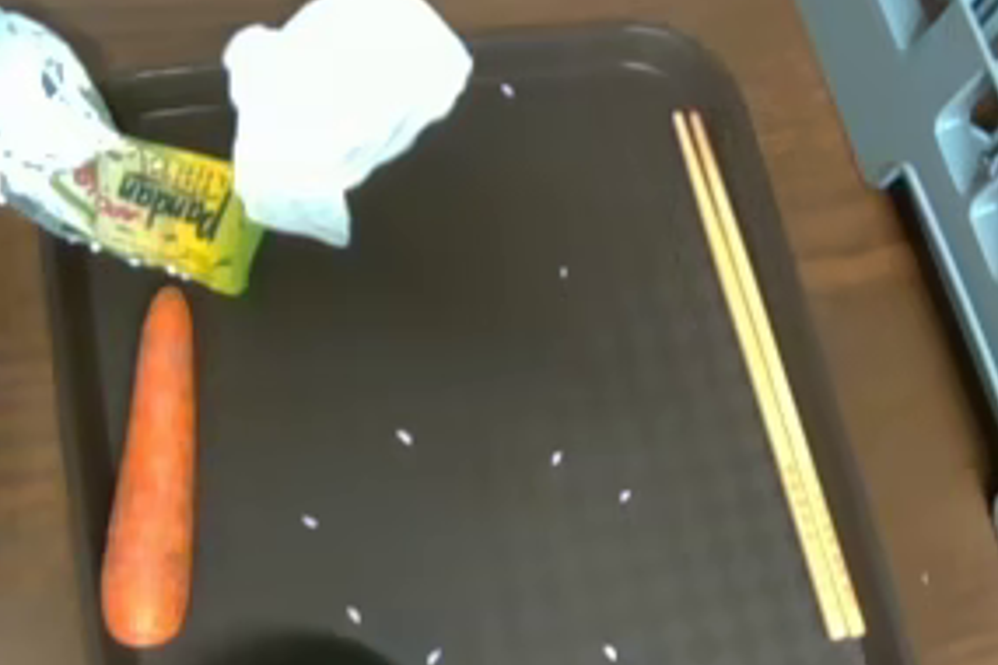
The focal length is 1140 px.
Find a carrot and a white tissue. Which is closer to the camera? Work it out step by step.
Carrot: pixel (148, 533), depth ~ 39.4 cm
White tissue: pixel (341, 82), depth ~ 46.6 cm
Compare the depths: 39.4 < 46.6
Closer to the camera: carrot
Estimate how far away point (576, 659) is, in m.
0.433
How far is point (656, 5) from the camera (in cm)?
53.7
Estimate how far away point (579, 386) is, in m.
0.467
